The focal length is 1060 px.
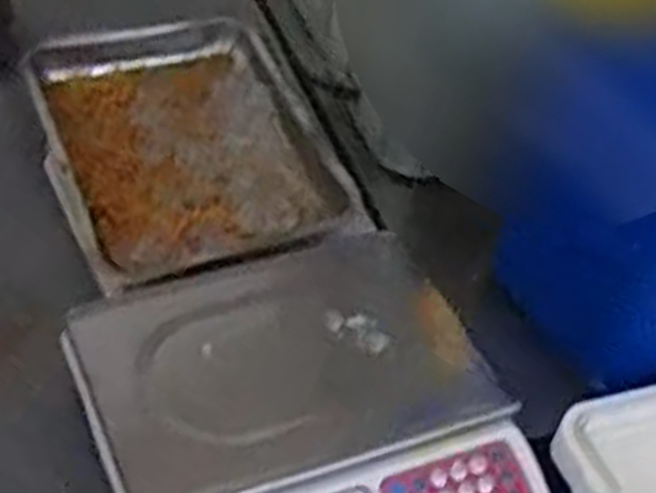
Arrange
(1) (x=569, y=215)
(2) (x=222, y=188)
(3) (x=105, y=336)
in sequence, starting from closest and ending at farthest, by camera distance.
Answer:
(3) (x=105, y=336) → (1) (x=569, y=215) → (2) (x=222, y=188)

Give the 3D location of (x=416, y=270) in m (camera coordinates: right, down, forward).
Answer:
(0.087, 0.024, 1.059)

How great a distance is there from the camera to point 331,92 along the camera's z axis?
4.191 feet

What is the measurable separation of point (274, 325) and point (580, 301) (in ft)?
0.961

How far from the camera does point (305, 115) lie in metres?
1.248

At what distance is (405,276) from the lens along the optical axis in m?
1.063

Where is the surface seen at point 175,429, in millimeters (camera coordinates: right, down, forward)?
(-127, 152, 874)

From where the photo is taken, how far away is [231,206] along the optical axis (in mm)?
1156

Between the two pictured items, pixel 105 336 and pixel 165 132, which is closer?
pixel 105 336

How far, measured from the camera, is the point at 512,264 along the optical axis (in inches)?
40.58

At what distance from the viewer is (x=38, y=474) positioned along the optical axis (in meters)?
0.912

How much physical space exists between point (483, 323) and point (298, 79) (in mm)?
411

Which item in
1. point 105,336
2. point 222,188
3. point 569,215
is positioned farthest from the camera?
point 222,188

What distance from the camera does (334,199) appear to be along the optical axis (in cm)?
115.6

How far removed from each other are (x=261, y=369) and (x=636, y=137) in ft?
1.319

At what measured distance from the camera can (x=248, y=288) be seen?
3.083 feet

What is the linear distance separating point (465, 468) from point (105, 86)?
65.7cm

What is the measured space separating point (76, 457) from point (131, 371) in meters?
0.126

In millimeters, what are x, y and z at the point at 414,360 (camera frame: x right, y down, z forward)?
(85, 113, 1049)

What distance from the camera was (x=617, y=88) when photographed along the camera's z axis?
39.12 inches

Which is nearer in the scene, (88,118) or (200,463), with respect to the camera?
(200,463)

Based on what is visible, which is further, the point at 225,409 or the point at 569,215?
the point at 569,215

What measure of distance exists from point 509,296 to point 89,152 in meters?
0.489
